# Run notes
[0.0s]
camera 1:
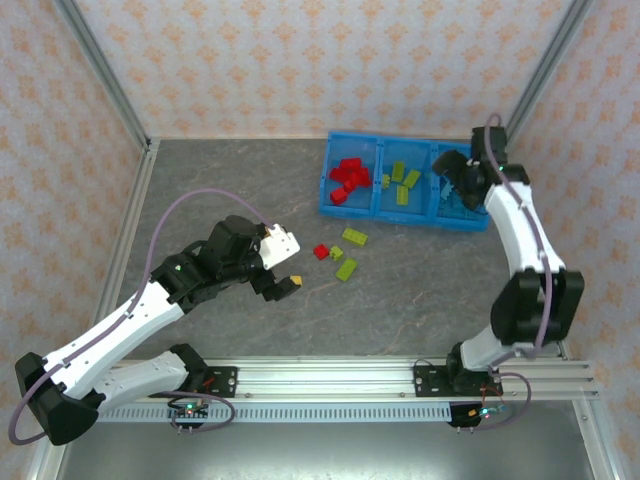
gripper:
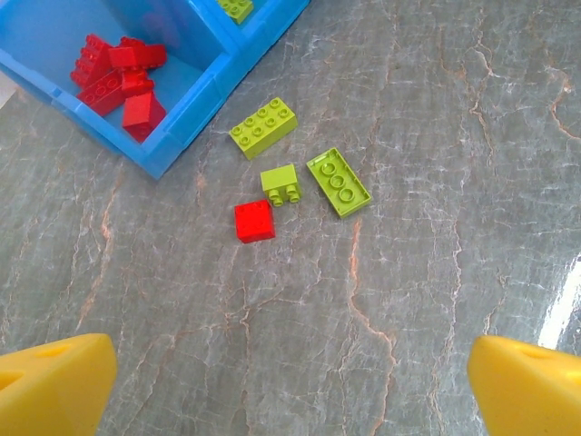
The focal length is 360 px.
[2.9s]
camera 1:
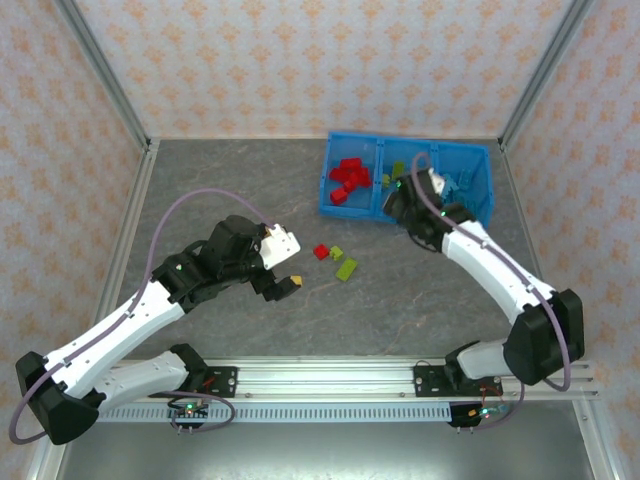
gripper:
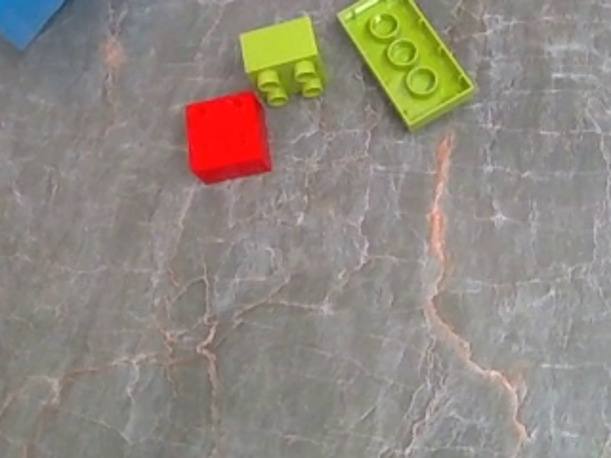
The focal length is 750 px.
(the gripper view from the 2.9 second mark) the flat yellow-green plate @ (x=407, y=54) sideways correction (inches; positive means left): -1.8
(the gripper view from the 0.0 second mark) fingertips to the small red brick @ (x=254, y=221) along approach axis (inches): 8.6
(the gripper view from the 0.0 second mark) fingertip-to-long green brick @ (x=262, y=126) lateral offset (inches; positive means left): +1.1
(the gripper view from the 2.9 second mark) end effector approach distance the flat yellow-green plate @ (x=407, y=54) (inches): 9.6
